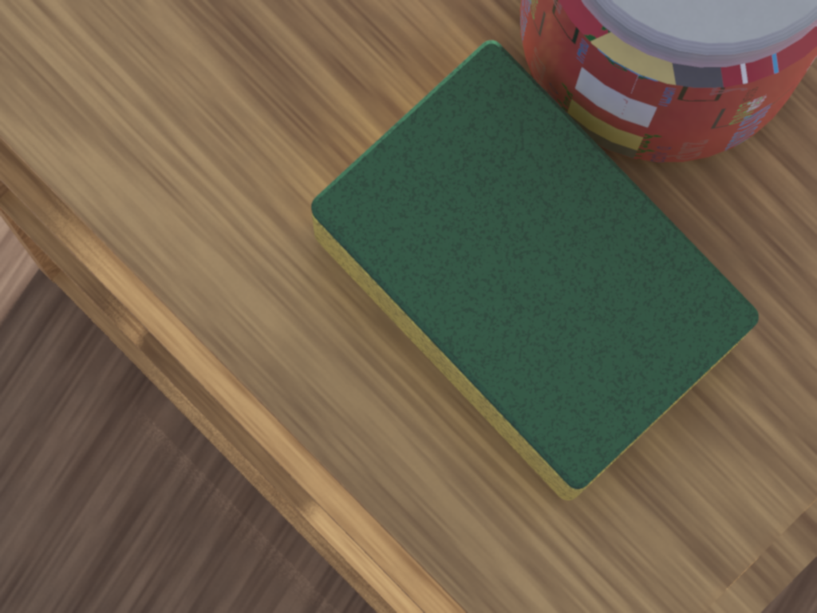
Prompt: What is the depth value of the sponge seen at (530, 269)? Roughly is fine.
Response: 634 millimeters

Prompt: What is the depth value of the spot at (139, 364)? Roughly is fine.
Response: 1222 millimeters

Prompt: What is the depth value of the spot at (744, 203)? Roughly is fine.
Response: 676 millimeters

